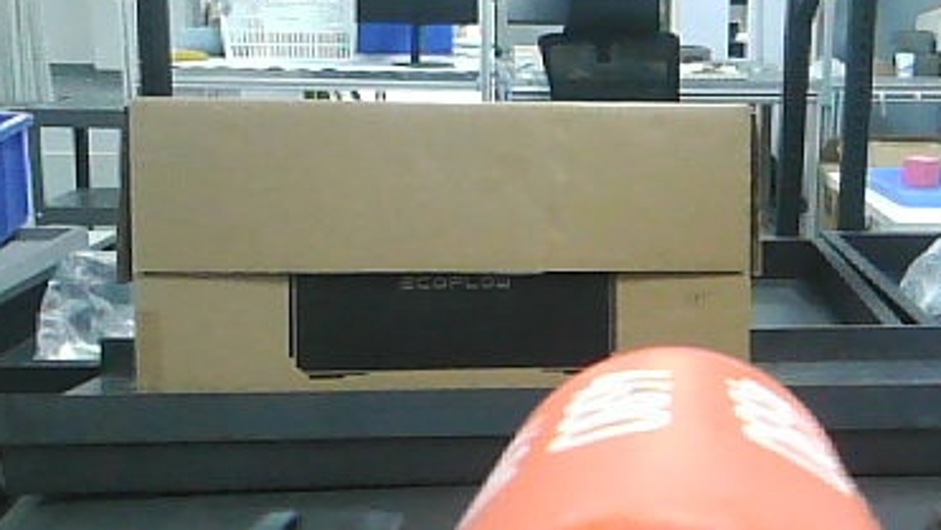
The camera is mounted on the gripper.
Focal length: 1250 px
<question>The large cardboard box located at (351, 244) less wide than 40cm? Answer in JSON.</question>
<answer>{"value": true}</answer>
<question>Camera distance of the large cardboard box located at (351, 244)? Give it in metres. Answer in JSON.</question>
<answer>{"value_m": 0.906}</answer>
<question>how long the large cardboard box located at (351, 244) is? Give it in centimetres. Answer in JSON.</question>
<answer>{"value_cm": 44.2}</answer>
